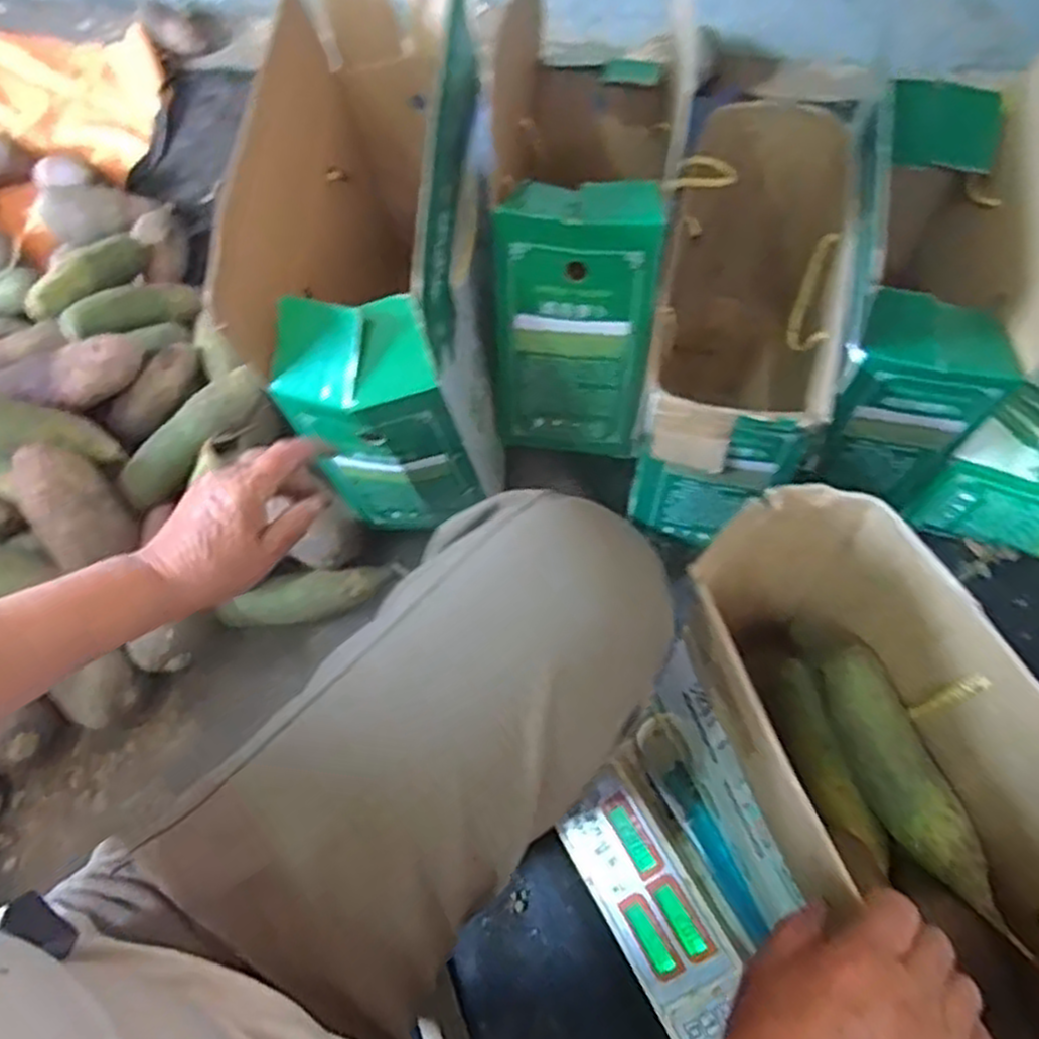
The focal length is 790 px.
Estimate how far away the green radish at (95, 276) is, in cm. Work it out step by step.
Endpoints: (25, 305), (147, 246)
True size ~ 16.5 cm
Apparent size = sqrt((147 - 25)**2 + (305 - 246)**2) = 136 px
Depth = focal length * true size / apparent size = 790 * 16.5 / 136 = 95.8 cm
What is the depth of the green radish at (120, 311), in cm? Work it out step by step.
Endpoints: (58, 321), (200, 296)
True size ~ 17.3 cm
Apparent size = sqrt((200 - 58)**2 + (321 - 296)**2) = 144 px
Depth = focal length * true size / apparent size = 790 * 17.3 / 144 = 94.9 cm
